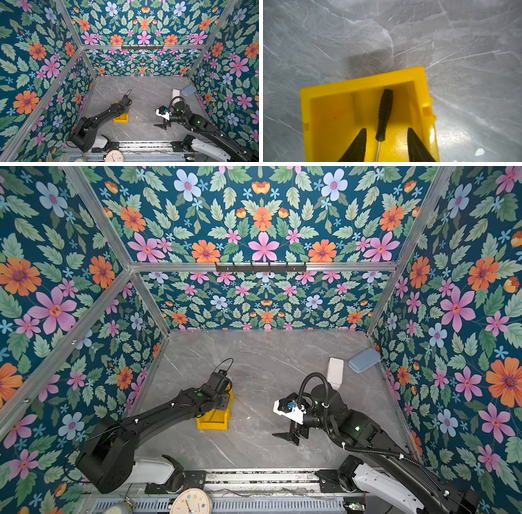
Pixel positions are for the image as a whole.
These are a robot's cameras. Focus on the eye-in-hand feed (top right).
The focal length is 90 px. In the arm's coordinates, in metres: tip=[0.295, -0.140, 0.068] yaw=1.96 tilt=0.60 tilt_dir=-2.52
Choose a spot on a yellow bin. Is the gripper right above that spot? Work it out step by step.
Yellow bin: pixel (360, 82)
Where the gripper would land: (393, 119)
Error right in the picture ≈ -0.020 m
Error up in the picture ≈ 0.048 m
Picture right, in the arm's axes = (cos(yaw), sin(yaw)) = (cos(1.96), sin(1.96)) = (-0.379, 0.925)
Picture up, in the arm's axes = (-sin(yaw), cos(yaw)) = (-0.925, -0.379)
Move = error right × picture right + error up × picture up = -0.020 × (-0.379, 0.925) + 0.048 × (-0.925, -0.379) = (-0.037, -0.037) m
Target = tip + move = (0.295, -0.140) + (-0.037, -0.037) = (0.258, -0.177) m
Distance to move = √((-0.037)² + (-0.037)²) = 0.052 m
Lined up (within 0.02 m)? 0.052 ≥ 0.02, so no
